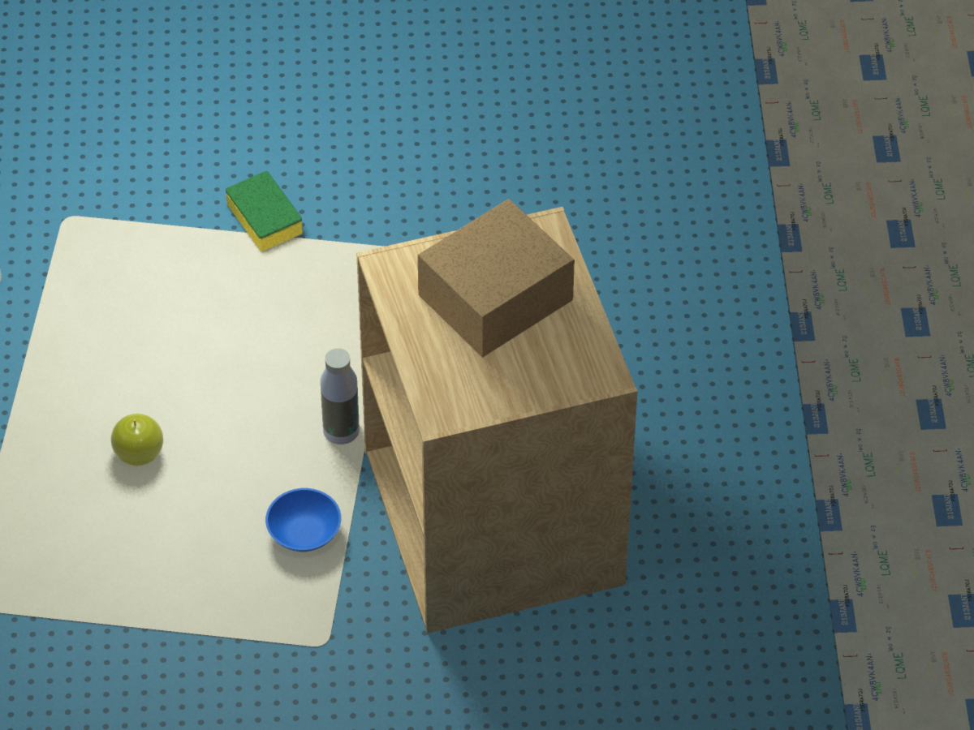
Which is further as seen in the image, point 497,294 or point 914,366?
point 914,366

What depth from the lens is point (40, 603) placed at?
399.2 cm

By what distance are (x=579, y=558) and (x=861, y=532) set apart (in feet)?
3.420

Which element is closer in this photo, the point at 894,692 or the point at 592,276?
the point at 592,276

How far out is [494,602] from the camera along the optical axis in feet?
12.990

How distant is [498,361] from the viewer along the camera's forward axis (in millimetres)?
3738

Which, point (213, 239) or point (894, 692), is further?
point (894, 692)

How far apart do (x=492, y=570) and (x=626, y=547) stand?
165 millimetres

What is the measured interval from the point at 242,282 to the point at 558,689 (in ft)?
2.375

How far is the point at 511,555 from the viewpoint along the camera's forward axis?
389.3 cm

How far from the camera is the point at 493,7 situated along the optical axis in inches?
180.76

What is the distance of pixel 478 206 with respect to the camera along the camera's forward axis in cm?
437.4

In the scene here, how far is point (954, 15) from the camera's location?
552.0 centimetres

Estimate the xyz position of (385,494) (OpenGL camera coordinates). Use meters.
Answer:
(-0.123, -0.156, -4.085)

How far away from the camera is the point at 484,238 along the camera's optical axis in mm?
3753

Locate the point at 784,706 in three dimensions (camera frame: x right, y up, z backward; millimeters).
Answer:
(344, -395, -3910)

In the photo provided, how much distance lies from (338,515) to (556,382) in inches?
17.24
